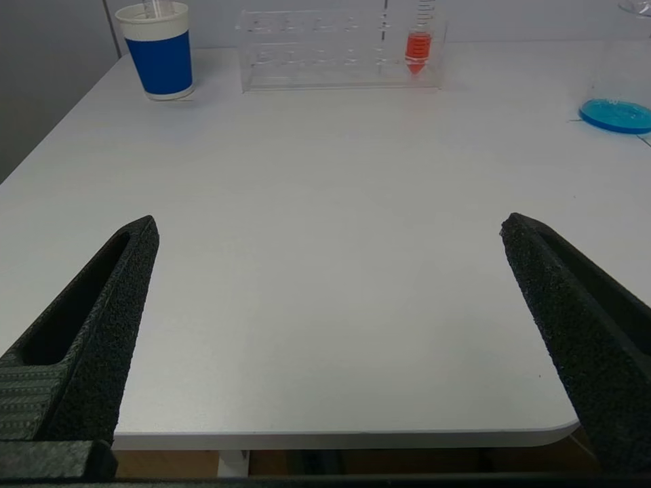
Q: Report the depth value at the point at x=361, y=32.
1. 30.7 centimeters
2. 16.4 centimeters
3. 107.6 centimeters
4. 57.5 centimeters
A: 4
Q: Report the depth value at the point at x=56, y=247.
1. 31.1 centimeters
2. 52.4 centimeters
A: 1
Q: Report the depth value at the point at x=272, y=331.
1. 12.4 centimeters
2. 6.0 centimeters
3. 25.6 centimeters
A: 3
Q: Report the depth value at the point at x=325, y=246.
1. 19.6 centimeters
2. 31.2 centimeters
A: 2
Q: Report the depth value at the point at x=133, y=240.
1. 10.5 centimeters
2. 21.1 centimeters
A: 1
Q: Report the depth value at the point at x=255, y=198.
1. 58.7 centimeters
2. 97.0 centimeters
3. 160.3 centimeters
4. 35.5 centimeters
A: 4
